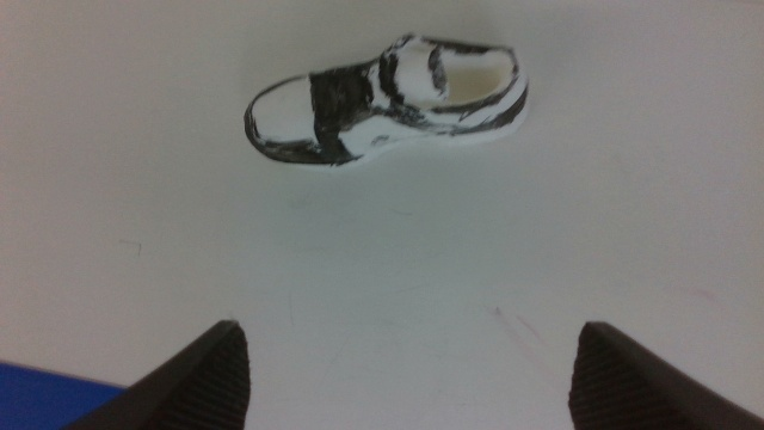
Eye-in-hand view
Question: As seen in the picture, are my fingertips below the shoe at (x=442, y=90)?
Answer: yes

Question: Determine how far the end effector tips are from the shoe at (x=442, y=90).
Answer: 18 cm

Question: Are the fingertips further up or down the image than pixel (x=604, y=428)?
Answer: up

